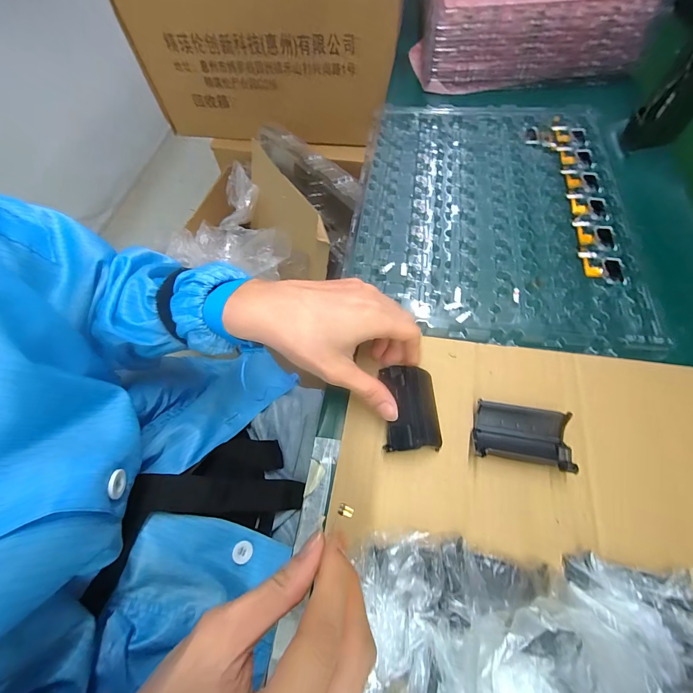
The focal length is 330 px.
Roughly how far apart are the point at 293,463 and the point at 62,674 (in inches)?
9.16

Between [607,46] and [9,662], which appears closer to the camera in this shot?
[9,662]

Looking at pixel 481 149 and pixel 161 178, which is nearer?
pixel 481 149

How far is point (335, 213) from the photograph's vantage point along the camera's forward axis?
0.673m

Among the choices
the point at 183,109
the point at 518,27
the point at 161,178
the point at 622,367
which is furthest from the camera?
the point at 161,178

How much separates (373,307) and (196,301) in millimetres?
137

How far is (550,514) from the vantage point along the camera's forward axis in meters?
0.249

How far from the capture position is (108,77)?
1.009m

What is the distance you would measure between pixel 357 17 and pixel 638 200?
0.558m

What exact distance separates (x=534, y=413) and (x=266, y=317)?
0.227 meters

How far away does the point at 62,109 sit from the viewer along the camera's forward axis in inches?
40.91

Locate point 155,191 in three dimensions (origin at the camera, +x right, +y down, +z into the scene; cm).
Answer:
(-68.4, -55.7, 119.2)

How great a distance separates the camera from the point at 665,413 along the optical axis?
284 millimetres

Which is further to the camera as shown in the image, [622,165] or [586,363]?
[622,165]

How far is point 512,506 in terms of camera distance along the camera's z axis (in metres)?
0.253

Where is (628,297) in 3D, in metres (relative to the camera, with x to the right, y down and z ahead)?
(0.276, -0.048, 0.326)

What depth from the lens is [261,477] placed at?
0.374 meters

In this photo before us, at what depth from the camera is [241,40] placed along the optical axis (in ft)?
2.086

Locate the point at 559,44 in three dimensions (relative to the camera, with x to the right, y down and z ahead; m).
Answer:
(0.306, -0.434, 0.477)

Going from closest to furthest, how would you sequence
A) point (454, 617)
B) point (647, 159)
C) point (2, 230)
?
point (454, 617) < point (2, 230) < point (647, 159)

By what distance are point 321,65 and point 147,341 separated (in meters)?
0.668

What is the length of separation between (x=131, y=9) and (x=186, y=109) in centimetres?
16.7

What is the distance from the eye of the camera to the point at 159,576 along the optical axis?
0.297m
